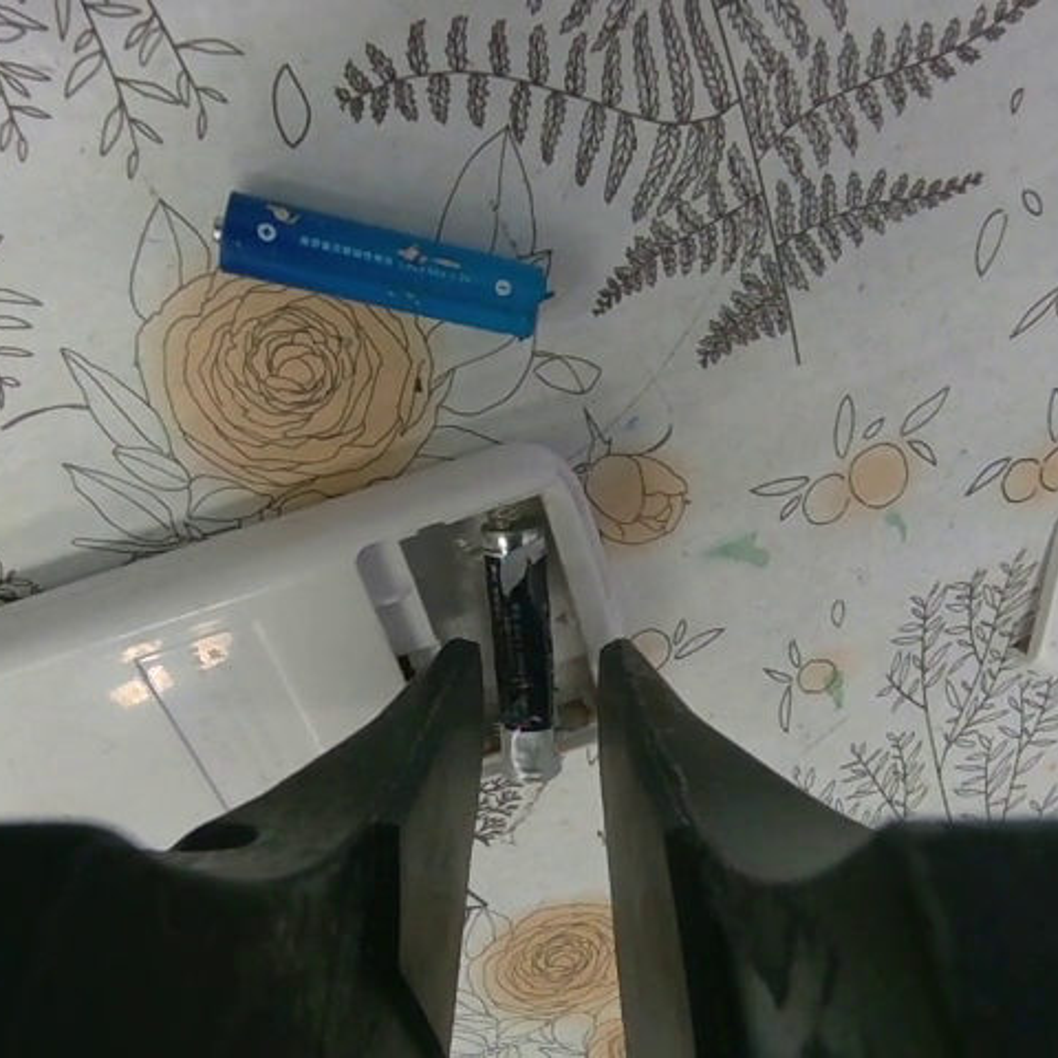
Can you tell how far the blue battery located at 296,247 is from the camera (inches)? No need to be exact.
About 5 inches
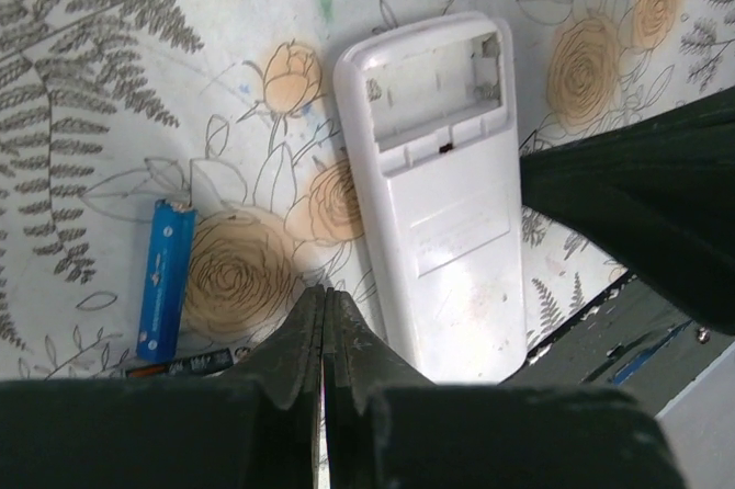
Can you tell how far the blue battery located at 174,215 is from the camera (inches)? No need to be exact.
About 4 inches
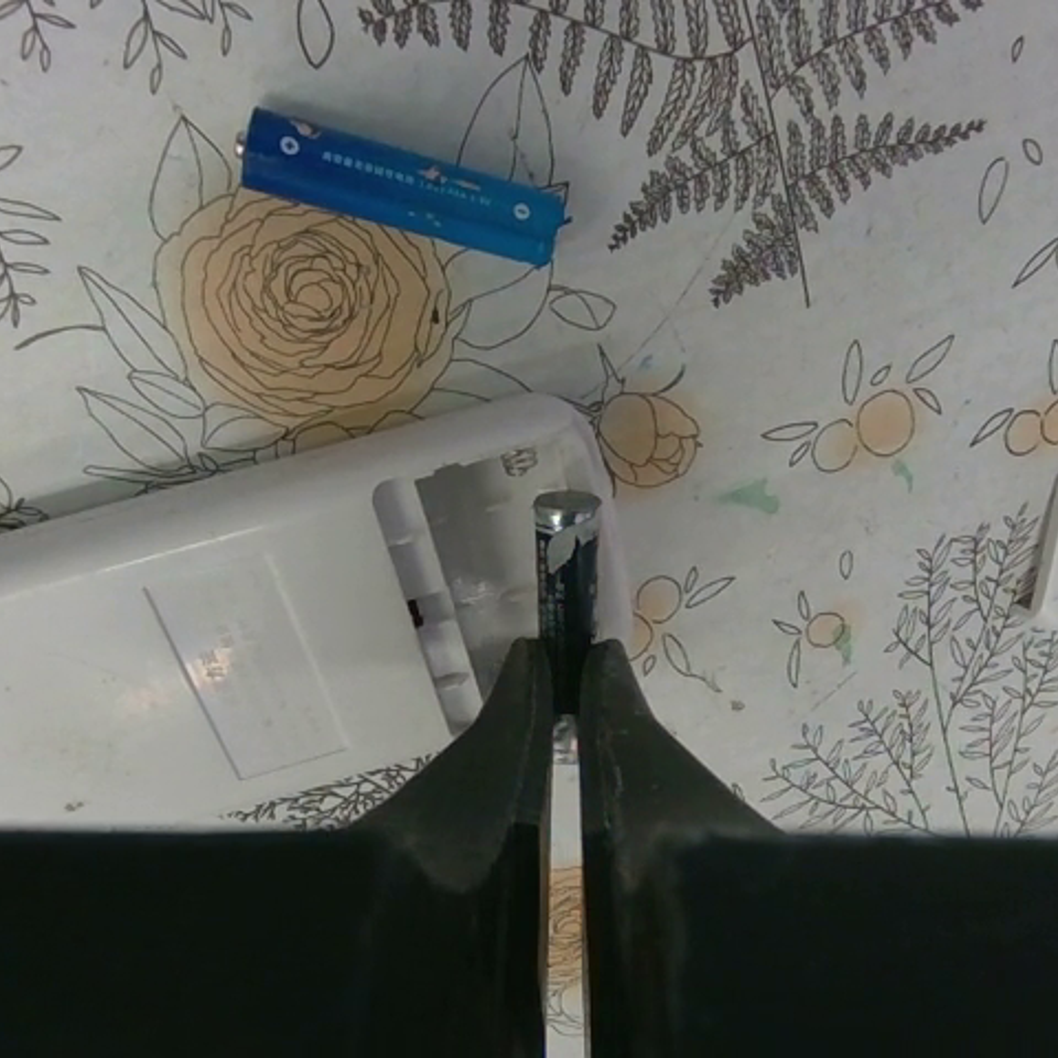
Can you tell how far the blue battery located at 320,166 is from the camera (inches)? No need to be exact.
About 5 inches
